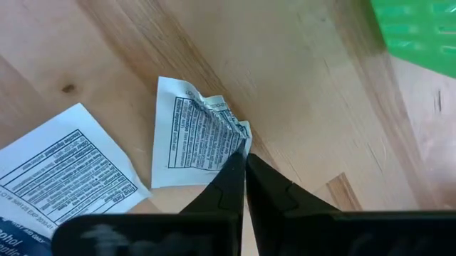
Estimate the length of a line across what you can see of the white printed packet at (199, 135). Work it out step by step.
Real span ≈ 4.3 cm
Endpoints: (155, 132), (251, 139)
Span in pixels = sqrt((251 - 155)^2 + (139 - 132)^2) = 96 px
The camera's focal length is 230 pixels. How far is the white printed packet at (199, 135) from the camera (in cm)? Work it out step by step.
Distance from the camera = focal length * real span / span in pixels = 230 * 4.3 / 96 = 10.3 cm
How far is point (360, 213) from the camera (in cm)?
3.6
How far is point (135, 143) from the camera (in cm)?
9.8
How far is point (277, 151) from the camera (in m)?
0.113
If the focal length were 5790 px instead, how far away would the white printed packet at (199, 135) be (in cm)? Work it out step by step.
Distance from the camera = focal length * real span / span in pixels = 5790 * 4.3 / 96 = 259.3 cm
